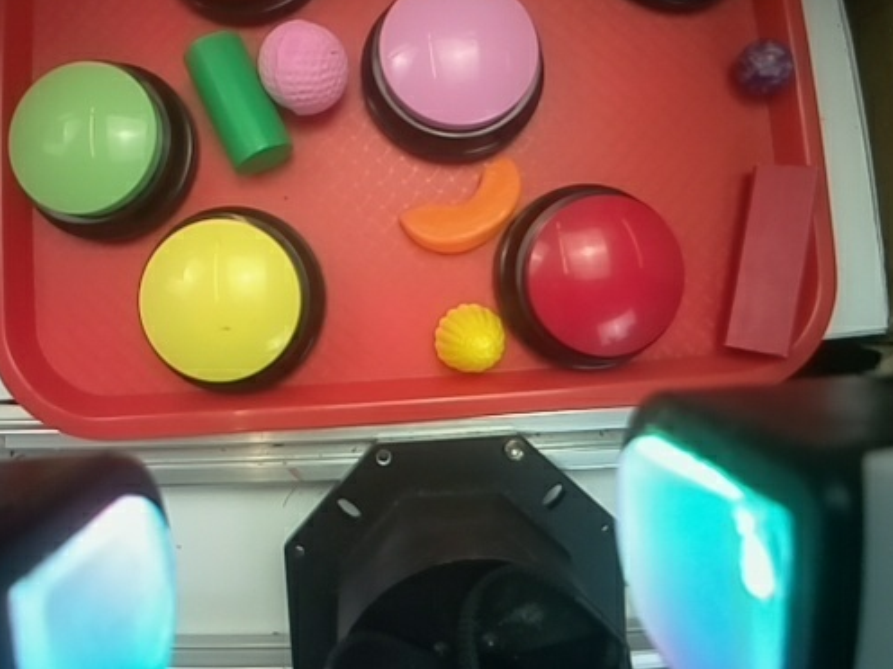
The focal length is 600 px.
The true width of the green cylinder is 1.0 inches.
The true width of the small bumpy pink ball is 1.6 inches.
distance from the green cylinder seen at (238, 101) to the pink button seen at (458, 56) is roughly 3.9 inches
